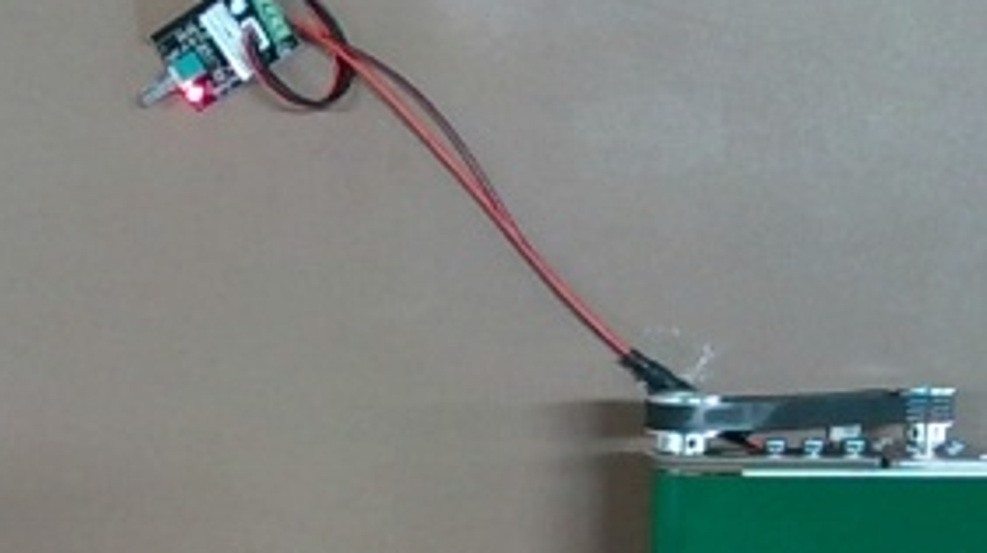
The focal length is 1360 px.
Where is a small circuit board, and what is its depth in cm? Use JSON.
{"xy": [211, 50], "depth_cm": 53.6}
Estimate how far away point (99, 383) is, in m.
0.565
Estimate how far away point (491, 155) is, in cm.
54.5
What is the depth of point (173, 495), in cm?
57.1
